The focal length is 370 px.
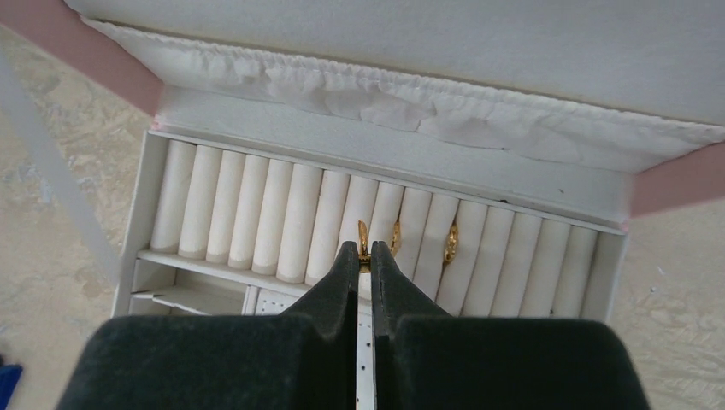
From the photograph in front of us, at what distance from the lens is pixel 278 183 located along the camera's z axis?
0.186m

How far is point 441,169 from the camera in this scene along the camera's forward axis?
0.165 meters

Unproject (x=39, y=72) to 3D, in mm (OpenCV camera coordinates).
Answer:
(-245, -103, 273)

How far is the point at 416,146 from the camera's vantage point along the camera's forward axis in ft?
0.545

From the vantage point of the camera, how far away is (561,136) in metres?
0.131

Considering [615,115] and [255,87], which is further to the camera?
[255,87]

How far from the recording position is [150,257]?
18.5 cm

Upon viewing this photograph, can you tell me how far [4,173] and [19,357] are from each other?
0.464ft

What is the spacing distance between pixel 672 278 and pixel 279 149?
0.250 m

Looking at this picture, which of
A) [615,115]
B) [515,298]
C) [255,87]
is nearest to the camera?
[615,115]

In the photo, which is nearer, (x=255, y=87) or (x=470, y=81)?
(x=470, y=81)

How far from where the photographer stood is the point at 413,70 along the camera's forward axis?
0.119 meters

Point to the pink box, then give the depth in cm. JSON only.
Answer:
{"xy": [667, 178], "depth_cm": 13.8}

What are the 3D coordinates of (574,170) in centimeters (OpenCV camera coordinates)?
(8.8, -1.8, 15.9)

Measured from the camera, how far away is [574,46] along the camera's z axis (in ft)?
0.302

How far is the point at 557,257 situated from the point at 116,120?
301 millimetres

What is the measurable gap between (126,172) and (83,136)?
0.043 m

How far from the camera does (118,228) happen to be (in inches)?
10.64

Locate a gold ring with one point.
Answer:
(362, 232)
